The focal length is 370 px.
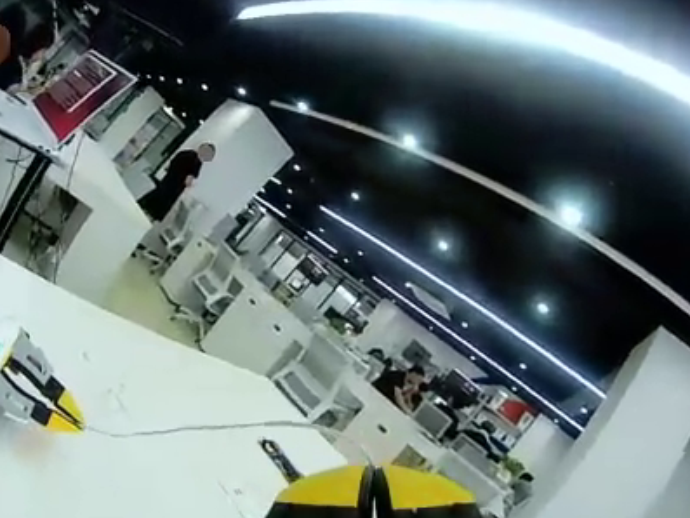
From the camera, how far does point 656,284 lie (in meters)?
1.952

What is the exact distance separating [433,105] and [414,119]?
0.343 meters

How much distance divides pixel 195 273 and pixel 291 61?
254.2 centimetres

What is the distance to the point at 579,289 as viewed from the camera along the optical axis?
125.40 inches

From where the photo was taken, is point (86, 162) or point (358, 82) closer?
point (86, 162)

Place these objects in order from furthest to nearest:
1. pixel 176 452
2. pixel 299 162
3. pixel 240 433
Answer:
pixel 299 162 > pixel 240 433 > pixel 176 452

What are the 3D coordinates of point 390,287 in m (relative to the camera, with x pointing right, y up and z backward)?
(0.584, -0.368, -4.728)

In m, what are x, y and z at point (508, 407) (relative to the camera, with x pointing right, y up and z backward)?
(2.114, -1.890, -4.136)

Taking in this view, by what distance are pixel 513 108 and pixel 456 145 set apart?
2.703 ft

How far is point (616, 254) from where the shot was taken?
214.2 centimetres

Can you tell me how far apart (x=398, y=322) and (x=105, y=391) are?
4.446 m

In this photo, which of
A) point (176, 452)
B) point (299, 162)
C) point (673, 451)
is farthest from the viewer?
point (299, 162)

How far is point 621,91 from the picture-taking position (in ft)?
4.937

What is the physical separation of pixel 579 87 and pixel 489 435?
4.028 metres

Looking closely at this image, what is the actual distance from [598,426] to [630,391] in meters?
0.369

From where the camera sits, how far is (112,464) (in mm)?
334

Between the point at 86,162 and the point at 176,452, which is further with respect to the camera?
the point at 86,162

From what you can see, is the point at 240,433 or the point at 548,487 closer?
the point at 240,433

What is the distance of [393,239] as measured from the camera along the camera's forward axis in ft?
15.704

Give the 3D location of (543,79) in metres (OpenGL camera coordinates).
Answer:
(1.228, 1.216, -1.921)

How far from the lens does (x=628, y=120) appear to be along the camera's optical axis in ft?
5.255

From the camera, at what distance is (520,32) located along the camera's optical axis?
1.319 m

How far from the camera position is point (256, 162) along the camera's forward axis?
4.991 metres
